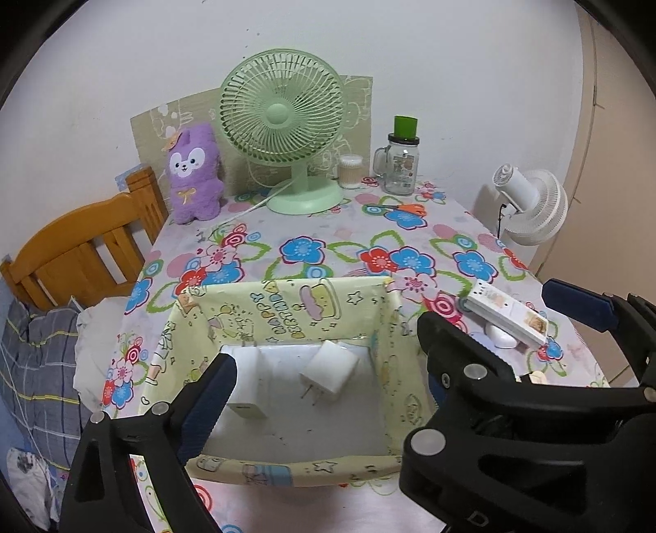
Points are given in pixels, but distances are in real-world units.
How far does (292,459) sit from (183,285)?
11.97 inches

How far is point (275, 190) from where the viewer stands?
535 mm

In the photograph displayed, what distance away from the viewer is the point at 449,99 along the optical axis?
1.667 feet

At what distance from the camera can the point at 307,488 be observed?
169mm

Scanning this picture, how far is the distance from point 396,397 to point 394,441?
4.1cm

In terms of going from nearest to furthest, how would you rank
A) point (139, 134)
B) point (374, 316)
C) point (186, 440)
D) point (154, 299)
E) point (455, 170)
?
point (186, 440)
point (374, 316)
point (154, 299)
point (139, 134)
point (455, 170)

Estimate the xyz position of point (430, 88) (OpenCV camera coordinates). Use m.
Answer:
(0.270, -0.533, 0.483)

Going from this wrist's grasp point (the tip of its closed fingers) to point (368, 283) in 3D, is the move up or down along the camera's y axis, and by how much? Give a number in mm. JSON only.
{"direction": "up", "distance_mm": 37}

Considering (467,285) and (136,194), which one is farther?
(136,194)

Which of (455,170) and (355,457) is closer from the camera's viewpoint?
(355,457)

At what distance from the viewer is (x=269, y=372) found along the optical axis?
0.789ft

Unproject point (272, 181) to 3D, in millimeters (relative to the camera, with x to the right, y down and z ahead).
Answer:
(-148, -270, 594)

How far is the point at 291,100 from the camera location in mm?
299

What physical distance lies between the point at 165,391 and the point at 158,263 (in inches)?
13.43

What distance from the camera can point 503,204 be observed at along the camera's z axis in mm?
639

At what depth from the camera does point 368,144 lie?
58.2 centimetres

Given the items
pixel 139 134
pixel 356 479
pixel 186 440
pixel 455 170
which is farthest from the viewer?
pixel 455 170

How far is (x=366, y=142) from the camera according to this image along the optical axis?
57.8 centimetres

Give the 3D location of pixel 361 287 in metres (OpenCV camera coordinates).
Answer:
(0.026, 0.000, 0.215)

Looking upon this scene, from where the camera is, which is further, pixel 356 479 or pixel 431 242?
pixel 431 242

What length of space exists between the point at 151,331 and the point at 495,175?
953 mm

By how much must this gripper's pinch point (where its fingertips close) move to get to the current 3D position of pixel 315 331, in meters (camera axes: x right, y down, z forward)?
(-0.015, 0.010, 0.116)

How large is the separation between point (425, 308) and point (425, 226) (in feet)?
0.68

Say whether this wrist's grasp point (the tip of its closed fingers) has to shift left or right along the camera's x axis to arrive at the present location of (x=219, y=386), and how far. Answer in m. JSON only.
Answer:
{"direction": "left", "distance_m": 0.045}

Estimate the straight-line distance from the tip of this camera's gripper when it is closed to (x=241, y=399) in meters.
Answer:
0.11

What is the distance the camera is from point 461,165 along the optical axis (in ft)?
2.21

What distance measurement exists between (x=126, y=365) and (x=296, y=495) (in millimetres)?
270
